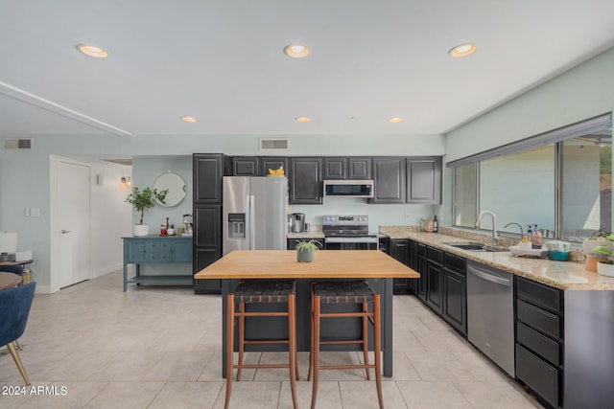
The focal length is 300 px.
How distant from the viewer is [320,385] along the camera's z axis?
220cm

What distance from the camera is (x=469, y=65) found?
93.1 inches

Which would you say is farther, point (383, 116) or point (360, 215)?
point (360, 215)

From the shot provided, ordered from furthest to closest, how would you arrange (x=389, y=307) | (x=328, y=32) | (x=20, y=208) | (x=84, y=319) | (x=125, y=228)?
1. (x=125, y=228)
2. (x=20, y=208)
3. (x=84, y=319)
4. (x=389, y=307)
5. (x=328, y=32)

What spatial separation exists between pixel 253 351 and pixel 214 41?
7.63ft

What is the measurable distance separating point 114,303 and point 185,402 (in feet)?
9.27

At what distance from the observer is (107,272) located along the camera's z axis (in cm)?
591

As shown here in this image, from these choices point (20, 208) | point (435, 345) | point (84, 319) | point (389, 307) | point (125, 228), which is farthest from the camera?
point (125, 228)

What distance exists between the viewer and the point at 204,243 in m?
4.46

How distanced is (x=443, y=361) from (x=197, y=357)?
2157mm

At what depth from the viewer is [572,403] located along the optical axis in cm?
176

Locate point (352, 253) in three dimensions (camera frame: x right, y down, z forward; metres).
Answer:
(0.44, 0.47, 2.85)

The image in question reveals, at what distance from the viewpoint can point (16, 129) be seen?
4.32 meters

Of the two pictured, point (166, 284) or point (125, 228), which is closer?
point (166, 284)

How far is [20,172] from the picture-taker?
4586 mm

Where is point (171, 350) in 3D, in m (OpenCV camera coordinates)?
(-1.27, 1.36, 2.76)

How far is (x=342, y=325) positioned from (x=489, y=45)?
2361 millimetres

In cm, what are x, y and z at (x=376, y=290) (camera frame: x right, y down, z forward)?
(58, 72, 246)

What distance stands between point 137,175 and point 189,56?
11.8ft

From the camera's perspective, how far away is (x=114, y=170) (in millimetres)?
6125

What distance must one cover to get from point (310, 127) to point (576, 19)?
9.80ft

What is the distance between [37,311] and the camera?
3.81m
